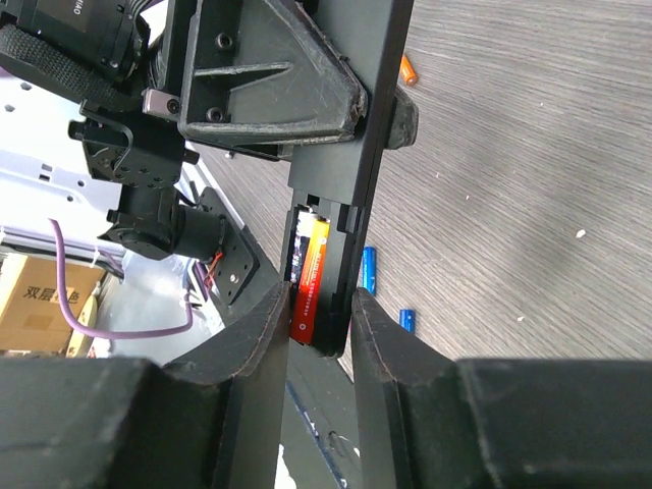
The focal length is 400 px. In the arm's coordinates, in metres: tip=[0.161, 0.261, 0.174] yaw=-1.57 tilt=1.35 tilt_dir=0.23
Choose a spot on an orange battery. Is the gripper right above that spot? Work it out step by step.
Orange battery: pixel (302, 326)
Spot straight below the gripper: (498, 338)
Offset right in the image ≈ 0.002 m
Offset up in the image ≈ -0.015 m, ignoring height (the point only appears above the landing spot because of the viewpoint)
Image right, in the arm's axes = (cos(yaw), sin(yaw)) = (cos(-1.57), sin(-1.57)) = (0.001, -1.000)
Image up, in the arm's axes = (-sin(yaw), cos(yaw)) = (1.000, 0.001)
Move = offset right × image right + offset up × image up = 0.002 × (0.001, -1.000) + (-0.015) × (1.000, 0.001) = (-0.015, -0.002) m
Goal = tip + move = (0.161, 0.261) + (-0.015, -0.002) = (0.146, 0.259) m
Length of the move = √((-0.015)² + (-0.002)²) = 0.015 m
Lined up (within 0.02 m)? 0.015 < 0.02, so yes
